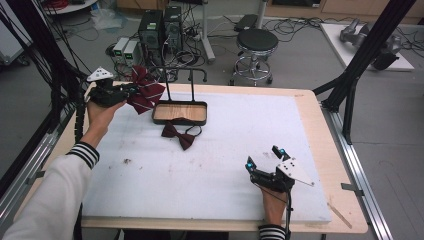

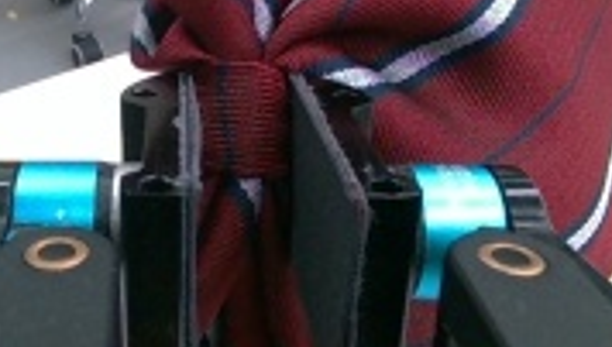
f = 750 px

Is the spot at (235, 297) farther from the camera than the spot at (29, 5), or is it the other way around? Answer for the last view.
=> The spot at (29, 5).
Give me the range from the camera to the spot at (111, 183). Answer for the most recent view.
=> 0.084m.
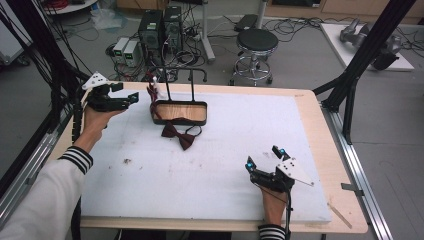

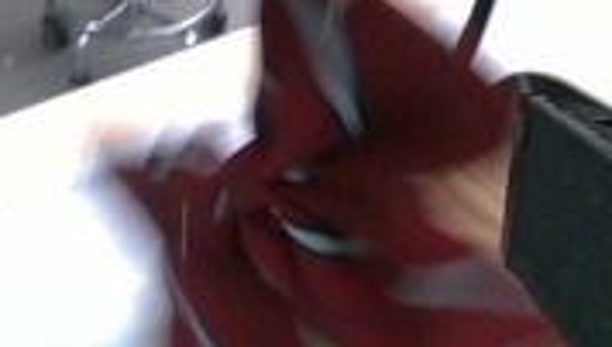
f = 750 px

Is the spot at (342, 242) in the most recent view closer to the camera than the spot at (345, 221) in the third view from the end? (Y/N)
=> N.
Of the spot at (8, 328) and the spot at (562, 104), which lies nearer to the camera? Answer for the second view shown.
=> The spot at (8, 328).
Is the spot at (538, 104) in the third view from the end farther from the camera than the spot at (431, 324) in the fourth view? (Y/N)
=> N.
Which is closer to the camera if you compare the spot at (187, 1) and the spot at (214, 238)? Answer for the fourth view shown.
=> The spot at (214, 238).
